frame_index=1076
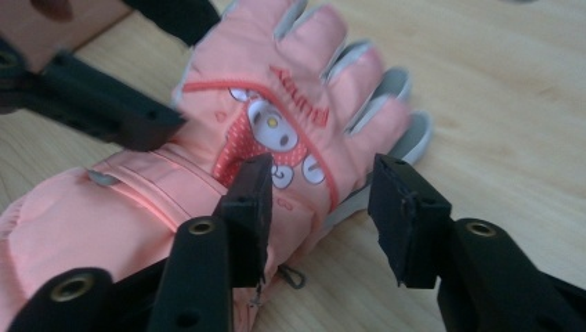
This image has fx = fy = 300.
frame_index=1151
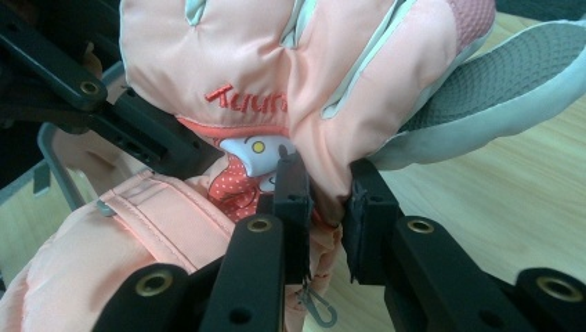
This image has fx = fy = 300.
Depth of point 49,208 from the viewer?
0.369 m.
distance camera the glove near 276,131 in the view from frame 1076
0.116 m.
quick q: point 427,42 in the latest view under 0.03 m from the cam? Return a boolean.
False
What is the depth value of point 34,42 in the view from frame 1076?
0.252 m.
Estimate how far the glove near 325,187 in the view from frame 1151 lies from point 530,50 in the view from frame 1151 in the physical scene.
0.066 m.
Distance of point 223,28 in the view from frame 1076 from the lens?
0.121 m.
